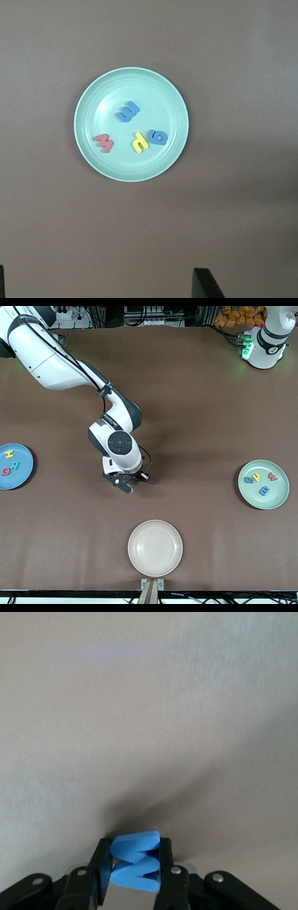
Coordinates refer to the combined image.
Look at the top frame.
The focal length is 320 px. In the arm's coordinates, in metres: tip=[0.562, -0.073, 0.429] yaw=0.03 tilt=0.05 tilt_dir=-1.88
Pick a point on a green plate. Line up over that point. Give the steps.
Green plate: pixel (99, 97)
Going straight down, the gripper lands at: (117, 166)
Gap right in the picture: about -0.028 m
Gap up in the picture: about 0.123 m
Picture right, in the arm's axes = (cos(yaw), sin(yaw)) = (cos(0.03), sin(0.03)) = (1.000, 0.030)
Picture up, in the arm's axes = (-sin(yaw), cos(yaw)) = (-0.030, 1.000)
Move = gap right * picture right + gap up * picture up = -0.028 * (1.000, 0.030) + 0.123 * (-0.030, 1.000) = (-0.032, 0.122) m
New position = tip + move = (0.562, -0.073) + (-0.032, 0.122) = (0.530, 0.049) m
Length of the move = sqrt((-0.032)^2 + 0.122^2) = 0.126 m
Lined up before moving (within 0.02 m)? 0.126 >= 0.02, so no
